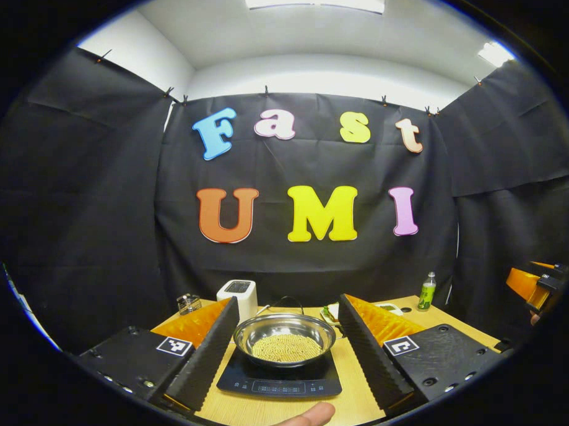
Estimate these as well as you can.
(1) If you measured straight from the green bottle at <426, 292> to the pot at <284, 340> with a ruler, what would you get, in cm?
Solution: 64.1 cm
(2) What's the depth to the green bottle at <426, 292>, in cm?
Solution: 63.2 cm
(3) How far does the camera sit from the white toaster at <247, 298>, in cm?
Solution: 63.2 cm
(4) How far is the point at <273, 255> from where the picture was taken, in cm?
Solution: 96.7 cm
